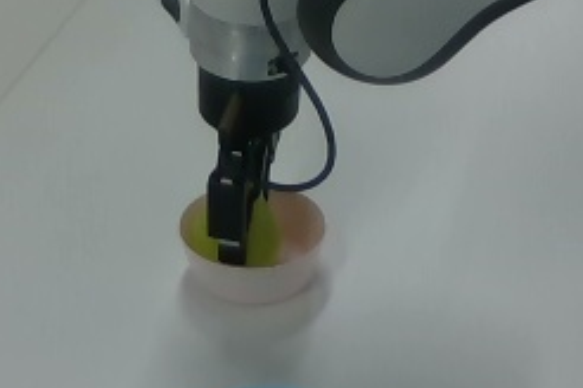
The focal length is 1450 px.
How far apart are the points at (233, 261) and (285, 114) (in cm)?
13.1
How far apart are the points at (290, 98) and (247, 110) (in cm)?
3.3
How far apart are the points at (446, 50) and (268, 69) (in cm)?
15.4
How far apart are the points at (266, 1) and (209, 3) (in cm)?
3.9
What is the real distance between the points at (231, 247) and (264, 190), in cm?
8.4
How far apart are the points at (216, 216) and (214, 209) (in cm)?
0.7
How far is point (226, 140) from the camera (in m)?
1.03
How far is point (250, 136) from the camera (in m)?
1.03
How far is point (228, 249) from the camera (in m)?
1.09
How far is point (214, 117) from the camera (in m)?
1.03
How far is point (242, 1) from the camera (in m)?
0.95
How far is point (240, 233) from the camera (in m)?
1.05
